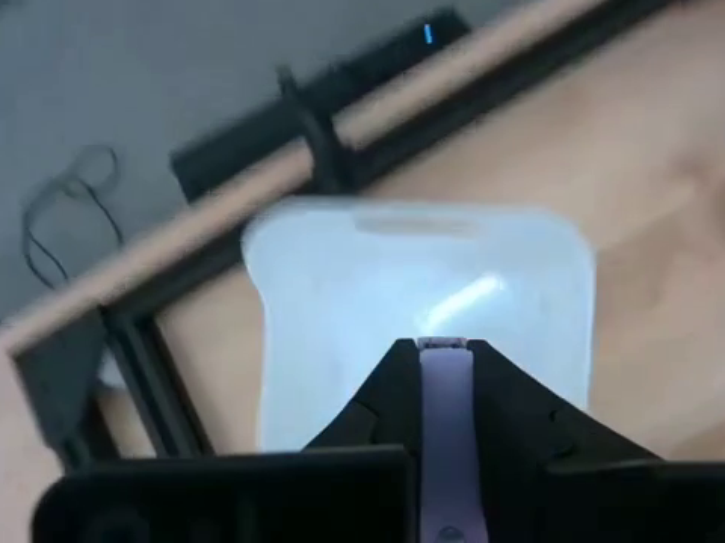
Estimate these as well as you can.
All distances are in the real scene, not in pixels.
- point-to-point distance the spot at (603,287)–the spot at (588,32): 13.7 centimeters.
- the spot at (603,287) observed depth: 24.3 centimeters.
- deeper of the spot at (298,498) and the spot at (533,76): The spot at (533,76).
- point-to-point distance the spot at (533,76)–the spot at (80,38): 161.7 centimeters.
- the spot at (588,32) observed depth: 25.1 centimeters.
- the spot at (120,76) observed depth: 142.8 centimeters.
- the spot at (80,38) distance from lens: 147.8 centimeters.
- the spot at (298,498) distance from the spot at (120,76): 164.5 centimeters.
